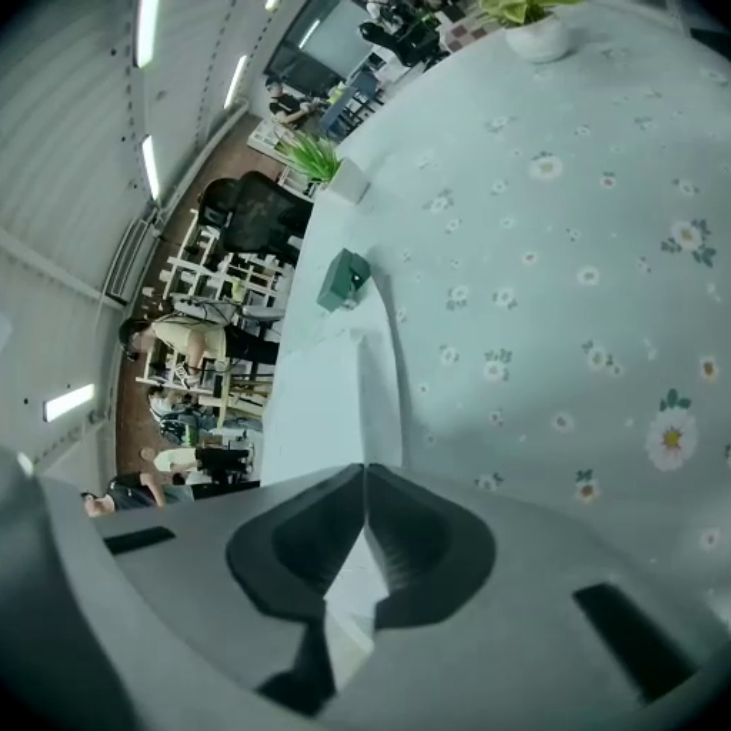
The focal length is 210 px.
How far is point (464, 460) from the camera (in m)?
0.097
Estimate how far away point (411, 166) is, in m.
0.176
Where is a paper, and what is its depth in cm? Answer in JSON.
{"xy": [320, 409], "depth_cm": 19.9}
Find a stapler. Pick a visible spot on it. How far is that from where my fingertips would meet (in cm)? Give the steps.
Where the fingertips would meet: pixel (353, 461), depth ≈ 10.7 cm
Stapler: pixel (344, 277), depth ≈ 17.2 cm
Forward = object depth − fingertip depth = 17.2 − 10.7 = 6.5 cm
Right of the fingertips ≈ -1.1 cm
Down from the fingertips ≈ -12.3 cm
Total distance = √(forward² + right² + down²) = √(6.5² + (-1.1)² + (-12.3)²) = 14.0 cm
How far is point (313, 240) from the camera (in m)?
0.348
